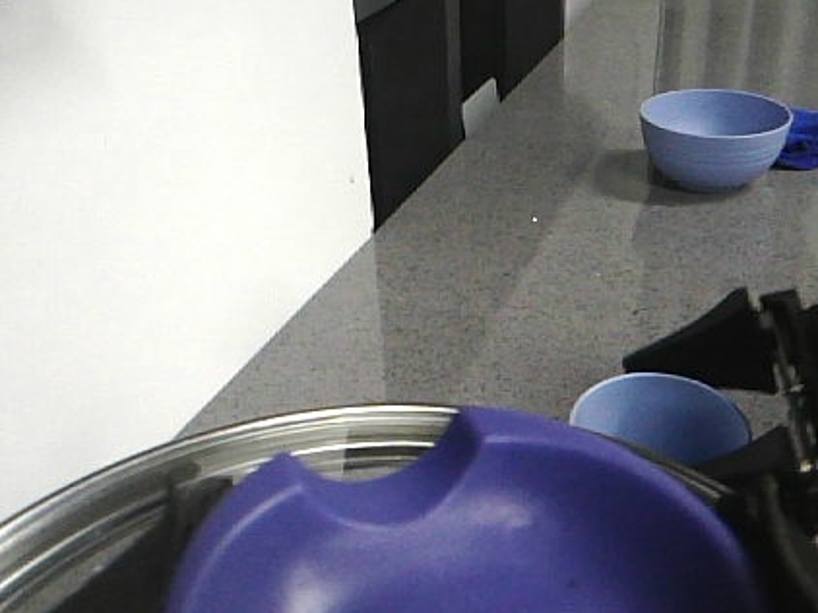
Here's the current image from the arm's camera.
**The blue bowl seen at (x=727, y=154) width?**
About 12.9 centimetres

**Which is at less depth: the blue bowl seen at (x=727, y=154) or the blue cup seen at (x=671, y=416)?**
The blue cup

